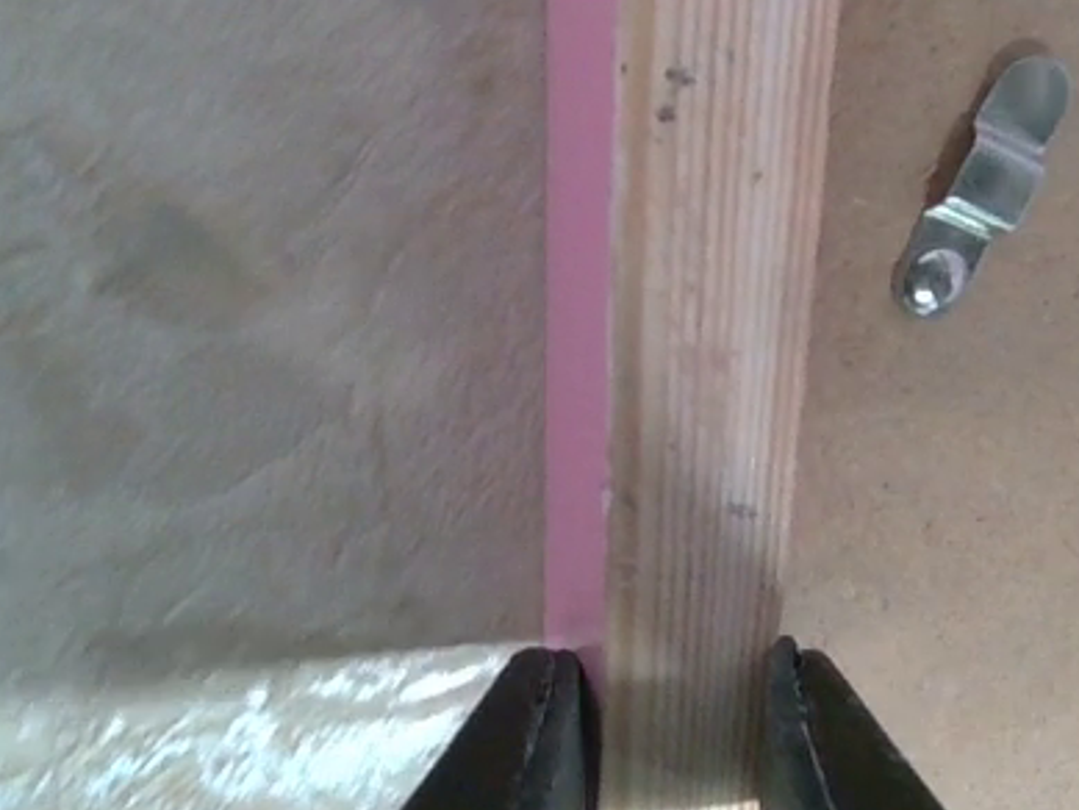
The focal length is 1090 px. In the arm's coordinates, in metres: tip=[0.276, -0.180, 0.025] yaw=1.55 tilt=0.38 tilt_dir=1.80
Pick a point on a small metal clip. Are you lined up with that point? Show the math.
Small metal clip: at (983, 206)
Spot straight below the gripper: (673, 711)
Gap right in the image: about 0.031 m
Gap up in the image: about 0.042 m
Image right, in the arm's axes = (cos(yaw), sin(yaw)) = (cos(1.55), sin(1.55)) = (0.021, 1.000)
Image up, in the arm's axes = (-sin(yaw), cos(yaw)) = (-1.000, 0.021)
Move = gap right * image right + gap up * image up = 0.031 * (0.021, 1.000) + 0.042 * (-1.000, 0.021) = (-0.041, 0.032) m
Goal = tip + move = (0.276, -0.180) + (-0.041, 0.032) = (0.235, -0.148) m
Length of the move = sqrt((-0.041)^2 + 0.032^2) = 0.052 m
Lined up (within 0.02 m)? 0.052 >= 0.02, so no
